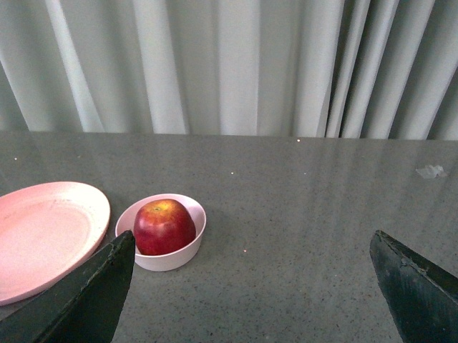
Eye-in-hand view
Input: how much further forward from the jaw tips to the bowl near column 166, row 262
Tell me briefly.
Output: About 17.3cm, forward only.
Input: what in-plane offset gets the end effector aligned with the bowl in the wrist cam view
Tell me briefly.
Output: 8.6cm to the left and 19.9cm down, then it's aligned.
